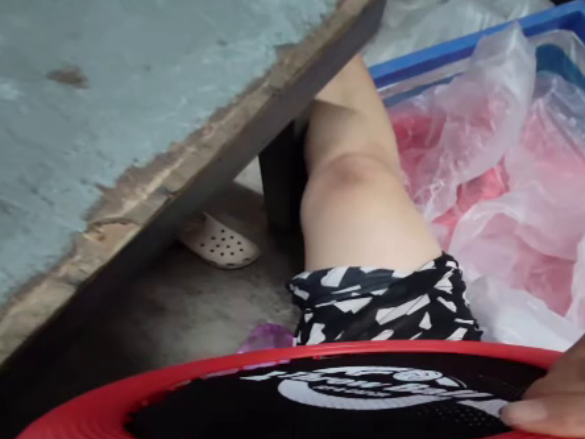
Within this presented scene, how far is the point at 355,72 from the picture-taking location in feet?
2.046

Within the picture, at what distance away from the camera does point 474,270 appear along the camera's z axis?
0.505 m

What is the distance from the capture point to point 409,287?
0.376 metres

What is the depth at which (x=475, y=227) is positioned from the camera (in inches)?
19.94

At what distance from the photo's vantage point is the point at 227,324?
0.915 meters

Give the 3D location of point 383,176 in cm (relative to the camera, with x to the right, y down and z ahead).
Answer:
(9.6, -5.8, 46.3)

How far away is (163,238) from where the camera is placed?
1.104 ft

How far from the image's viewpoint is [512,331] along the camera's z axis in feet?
1.121

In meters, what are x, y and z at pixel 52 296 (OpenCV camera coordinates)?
(-0.136, 0.062, 0.270)

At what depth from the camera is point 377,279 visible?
1.263ft

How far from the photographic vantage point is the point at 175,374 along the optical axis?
0.277 meters

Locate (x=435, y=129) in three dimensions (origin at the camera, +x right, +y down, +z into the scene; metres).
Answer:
(0.208, -0.167, 0.641)
